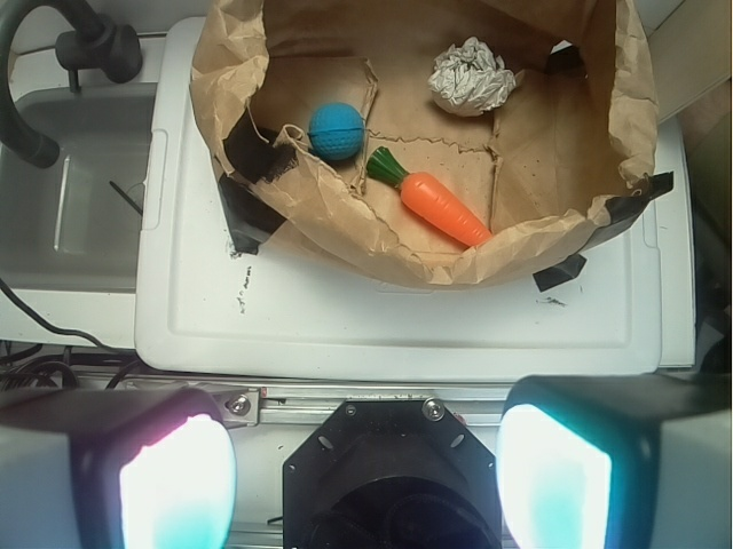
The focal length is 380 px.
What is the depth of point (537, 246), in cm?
16.9
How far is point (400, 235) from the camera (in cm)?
28.7
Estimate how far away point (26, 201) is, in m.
0.34
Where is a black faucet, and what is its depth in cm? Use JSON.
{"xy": [97, 45], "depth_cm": 28.1}
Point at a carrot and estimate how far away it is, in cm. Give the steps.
Position in the image: (424, 193)
Edges: (417, 213), (440, 183)
Size in pixels = √((440 − 417)² + (213 − 183)²) = 38 px
True size ≈ 2.7 cm
Distance from the camera = focal length × true size ÷ size in pixels = 380 × 2.7 ÷ 38 = 27.0 cm
